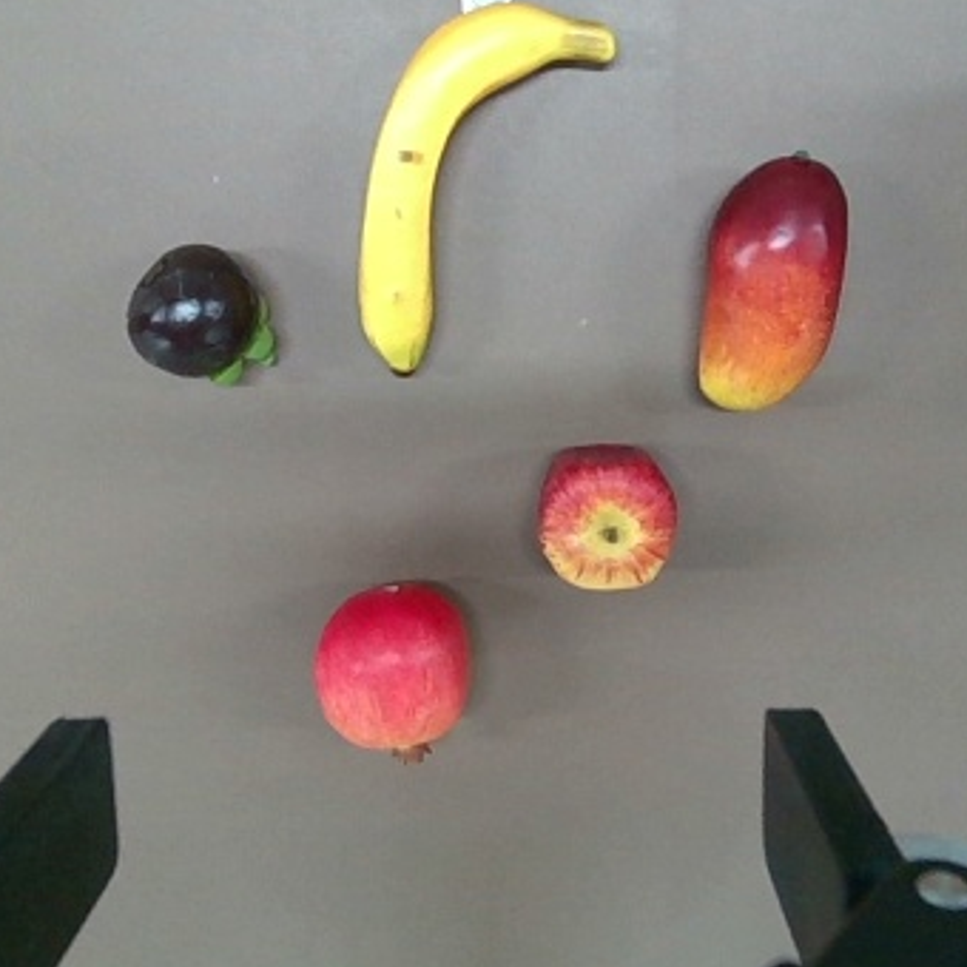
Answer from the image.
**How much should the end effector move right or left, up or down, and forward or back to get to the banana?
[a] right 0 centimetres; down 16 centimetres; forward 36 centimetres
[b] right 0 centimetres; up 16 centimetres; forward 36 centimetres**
[b] right 0 centimetres; up 16 centimetres; forward 36 centimetres

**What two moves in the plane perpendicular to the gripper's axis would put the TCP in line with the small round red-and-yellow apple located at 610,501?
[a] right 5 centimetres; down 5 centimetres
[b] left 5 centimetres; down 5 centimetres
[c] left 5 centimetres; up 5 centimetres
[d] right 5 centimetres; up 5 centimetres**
[a] right 5 centimetres; down 5 centimetres

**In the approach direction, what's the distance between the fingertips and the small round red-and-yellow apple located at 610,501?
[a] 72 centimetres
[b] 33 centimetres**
[b] 33 centimetres

